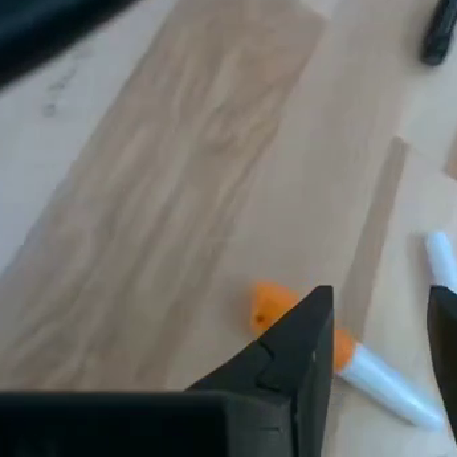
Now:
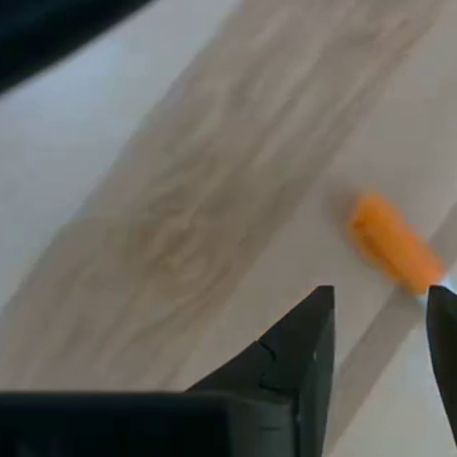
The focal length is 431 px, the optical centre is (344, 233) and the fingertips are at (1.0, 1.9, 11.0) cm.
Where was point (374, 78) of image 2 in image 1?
[241, 176]
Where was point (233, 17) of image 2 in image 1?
[89, 153]
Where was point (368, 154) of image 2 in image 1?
[256, 247]
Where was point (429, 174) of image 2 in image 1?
[317, 251]
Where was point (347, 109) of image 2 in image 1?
[222, 210]
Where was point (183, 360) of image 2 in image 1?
out of view
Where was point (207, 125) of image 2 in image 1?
[77, 263]
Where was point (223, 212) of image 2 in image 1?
[112, 348]
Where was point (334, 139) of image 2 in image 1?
[216, 241]
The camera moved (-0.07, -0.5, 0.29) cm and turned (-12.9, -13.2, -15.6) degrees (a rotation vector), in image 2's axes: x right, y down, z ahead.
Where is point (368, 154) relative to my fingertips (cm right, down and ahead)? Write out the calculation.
Same point in image 1: (256, 247)
Lens distortion: small
Without the rotation = (256, 247) rotated by (12.9, 13.2, 15.6) degrees = (368, 139)
Shift in y = 139 − 154 = -15 px
Pixels from centre = 139 − 233 = -94 px
Depth = (focal length × move down − pixels from centre × move ahead) / shift = (431 × (-0.5) − (-94) × 0.29) / (-15) = (-215.5 − (-27.26)) / (-15) = -188.24 / (-15) = 12.5 cm
Right of the camera = (x − centre x) × depth / focal length = (368 − 344) × 12.5 / 431 = 0.7 cm
Down from the camera = (y − centre y) × depth / focal length = (154 − 233) × 12.5 / 431 = -2.3 cm
Offset = (right, down, depth) − fingertips = (0.7, -2.3, 12.5) − (1.0, 1.9, 11.0) = (-0.3, -4.2, 1.5) cm
Between the fingers? no
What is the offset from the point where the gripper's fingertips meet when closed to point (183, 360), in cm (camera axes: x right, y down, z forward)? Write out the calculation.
Same point in image 1: out of view, so can't triangulate
Depth ≈ 12.5 cm
Right of the camera = (x − centre x) × depth / focal length = (183 − 344) × 12.5 / 431 = -4.7 cm
Down from the camera = (y − centre y) × depth / focal length = (360 − 233) × 12.5 / 431 = 3.7 cm
Offset = (right, down, depth) − fingertips = (-4.7, 3.7, 12.5) − (1.0, 1.9, 11.0) = (-5.7, 1.8, 1.5) cm
Between the fingers? no
